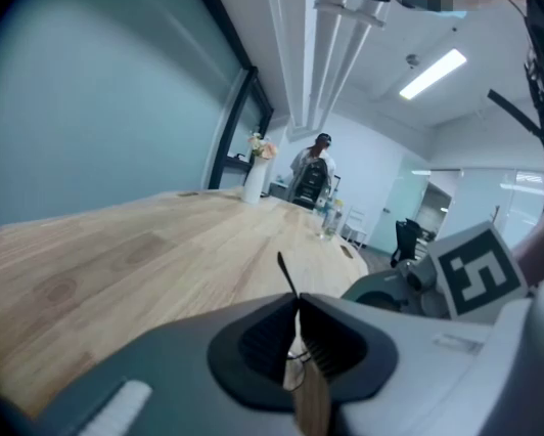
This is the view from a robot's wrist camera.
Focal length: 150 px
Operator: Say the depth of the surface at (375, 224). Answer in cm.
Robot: 302.8
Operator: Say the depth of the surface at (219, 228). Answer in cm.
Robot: 42.6
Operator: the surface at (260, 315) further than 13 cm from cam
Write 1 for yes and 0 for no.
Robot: 0
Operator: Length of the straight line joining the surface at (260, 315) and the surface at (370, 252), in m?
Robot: 3.900
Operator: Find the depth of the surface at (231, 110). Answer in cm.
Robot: 119.5
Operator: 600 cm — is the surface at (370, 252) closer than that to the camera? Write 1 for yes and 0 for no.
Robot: 1
